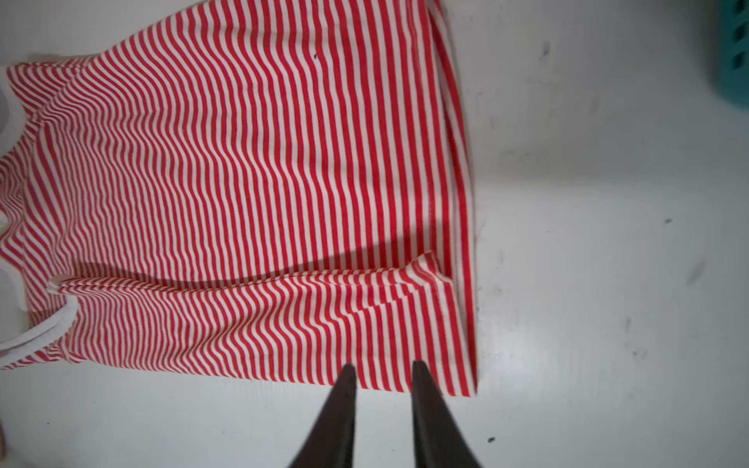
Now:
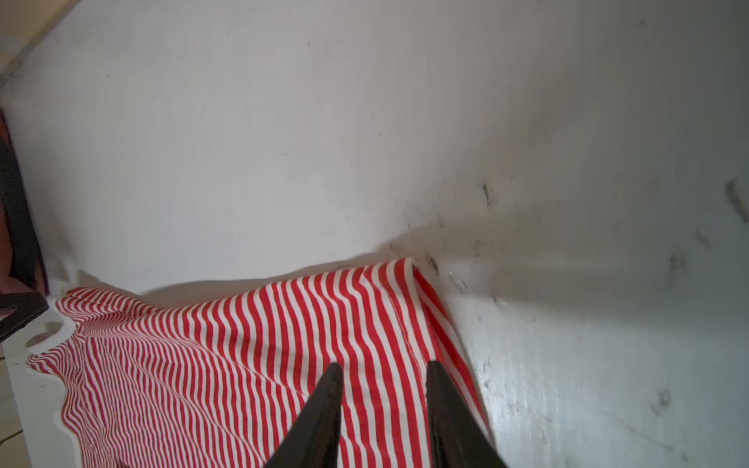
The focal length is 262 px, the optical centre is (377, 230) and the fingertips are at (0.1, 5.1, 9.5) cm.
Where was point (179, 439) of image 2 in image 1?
[158, 195]
